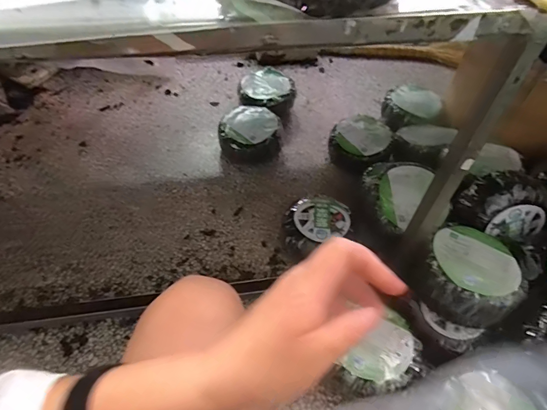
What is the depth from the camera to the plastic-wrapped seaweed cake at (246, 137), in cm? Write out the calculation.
Opposite edges: (217, 128), (282, 128)
Real size across the line of sight ~ 19.9 cm
Size in the image = 282 - 217 = 65 px
Focal length ~ 370 px
Depth = focal length * real size / size in the image = 370 * 19.9 / 65 = 113.3 cm
